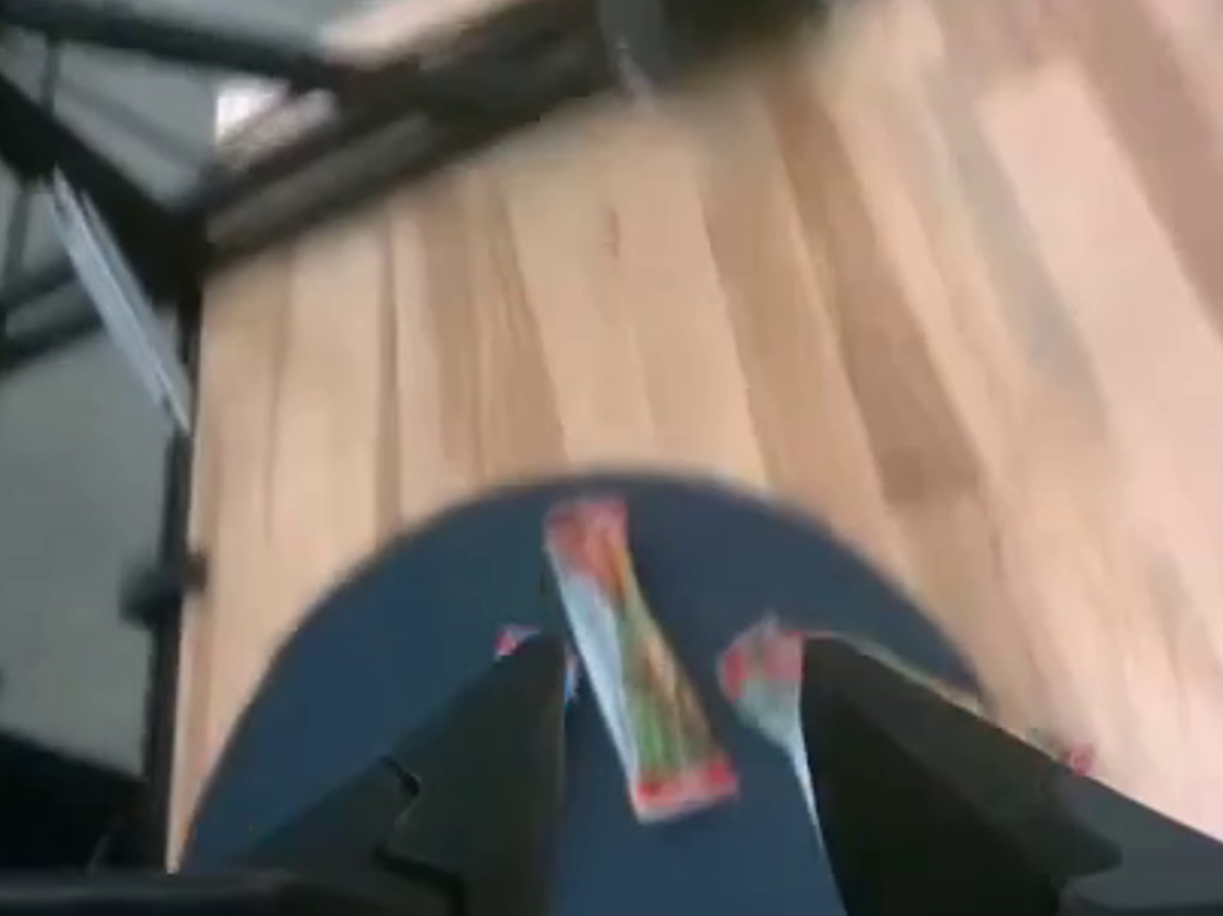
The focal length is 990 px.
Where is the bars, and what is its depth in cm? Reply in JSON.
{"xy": [684, 765], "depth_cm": 36.1}
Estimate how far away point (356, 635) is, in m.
0.470
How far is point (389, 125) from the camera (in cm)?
59.2
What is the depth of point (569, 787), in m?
0.395
